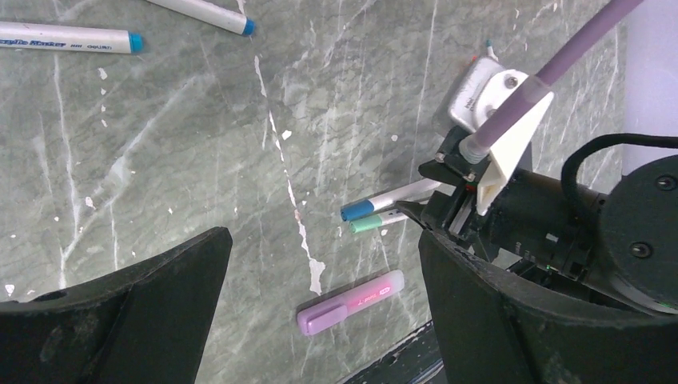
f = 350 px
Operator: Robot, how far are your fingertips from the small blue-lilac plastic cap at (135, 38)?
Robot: 17.9 centimetres
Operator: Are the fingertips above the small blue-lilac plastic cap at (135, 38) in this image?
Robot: no
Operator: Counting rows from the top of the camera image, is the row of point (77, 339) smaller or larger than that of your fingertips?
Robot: larger
